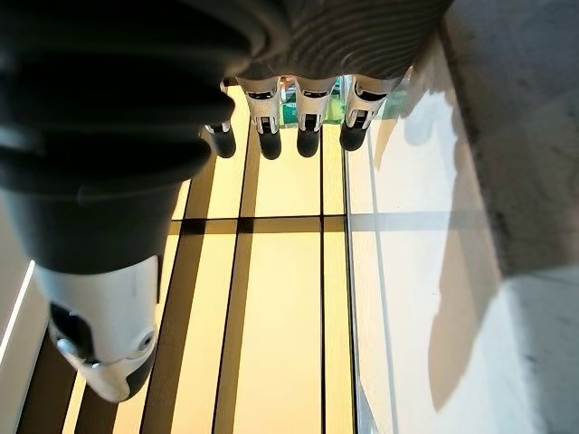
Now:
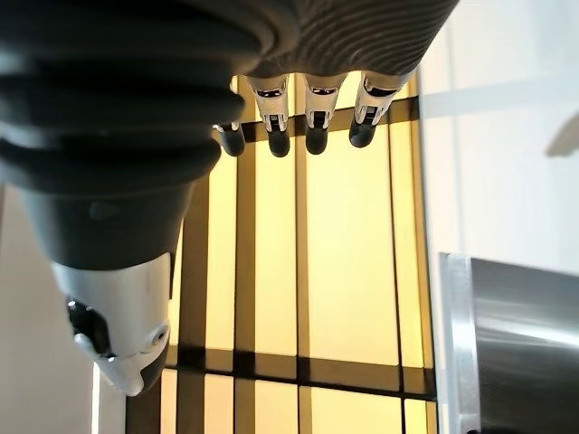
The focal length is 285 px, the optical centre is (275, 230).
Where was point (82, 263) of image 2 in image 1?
on the gripper
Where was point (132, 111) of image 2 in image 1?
on the gripper
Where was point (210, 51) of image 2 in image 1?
on the gripper
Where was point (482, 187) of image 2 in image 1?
[403, 298]
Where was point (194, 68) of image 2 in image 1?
on the gripper
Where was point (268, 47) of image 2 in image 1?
on the gripper
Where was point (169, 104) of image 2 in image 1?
on the gripper
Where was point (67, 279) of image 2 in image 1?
on the gripper
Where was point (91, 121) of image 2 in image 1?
on the gripper
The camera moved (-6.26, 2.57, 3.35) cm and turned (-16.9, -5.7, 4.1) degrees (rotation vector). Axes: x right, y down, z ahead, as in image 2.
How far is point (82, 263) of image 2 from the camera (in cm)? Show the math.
In image 1: it moves with the camera, so can't triangulate
Depth by eye ~ 6.5 cm
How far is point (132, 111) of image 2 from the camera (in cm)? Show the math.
In image 1: it moves with the camera, so can't triangulate
Depth by eye ~ 5.5 cm
